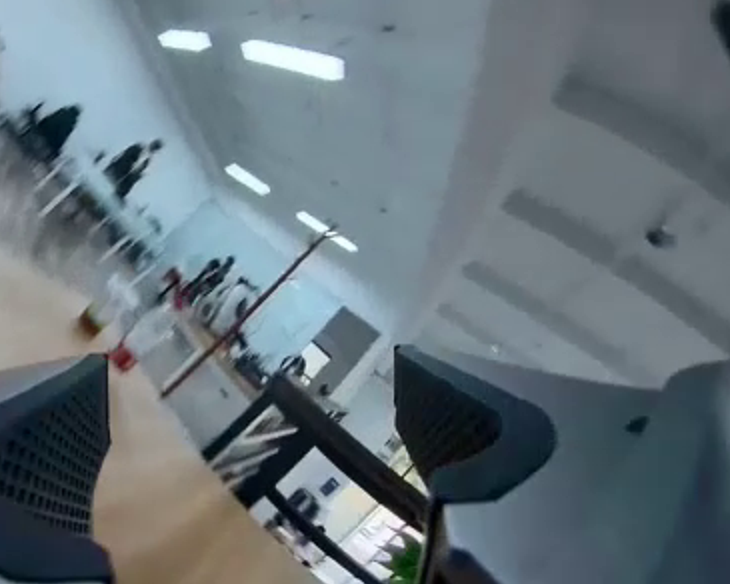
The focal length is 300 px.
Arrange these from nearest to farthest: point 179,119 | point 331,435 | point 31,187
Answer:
point 331,435, point 31,187, point 179,119

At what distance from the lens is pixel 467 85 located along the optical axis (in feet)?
7.77

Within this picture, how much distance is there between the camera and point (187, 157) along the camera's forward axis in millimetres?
5041

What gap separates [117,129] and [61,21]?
6.970 ft

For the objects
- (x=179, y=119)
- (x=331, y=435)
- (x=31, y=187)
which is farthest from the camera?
(x=179, y=119)

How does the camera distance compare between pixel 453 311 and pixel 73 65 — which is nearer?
pixel 73 65

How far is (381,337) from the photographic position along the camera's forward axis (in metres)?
5.48

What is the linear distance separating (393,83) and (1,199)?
4.06m

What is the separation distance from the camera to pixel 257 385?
1748mm

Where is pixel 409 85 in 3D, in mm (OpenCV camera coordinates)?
(564, -1993, 2656)

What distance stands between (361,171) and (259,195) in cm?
271.7

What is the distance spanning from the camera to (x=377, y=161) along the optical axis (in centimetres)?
393.4

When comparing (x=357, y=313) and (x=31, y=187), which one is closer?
(x=31, y=187)

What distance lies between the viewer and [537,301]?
4209 mm

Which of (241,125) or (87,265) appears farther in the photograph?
(241,125)

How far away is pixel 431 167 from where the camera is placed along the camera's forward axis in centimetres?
350.5

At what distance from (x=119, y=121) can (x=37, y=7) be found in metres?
2.40

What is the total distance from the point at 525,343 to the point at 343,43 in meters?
4.97

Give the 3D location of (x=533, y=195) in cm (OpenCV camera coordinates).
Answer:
(176.6, -88.8, 303.3)

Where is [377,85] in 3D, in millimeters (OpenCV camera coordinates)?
(259, -2166, 2834)

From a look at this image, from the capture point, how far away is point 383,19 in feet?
6.92

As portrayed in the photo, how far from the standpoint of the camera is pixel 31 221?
170.8 centimetres

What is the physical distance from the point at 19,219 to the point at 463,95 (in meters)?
4.33
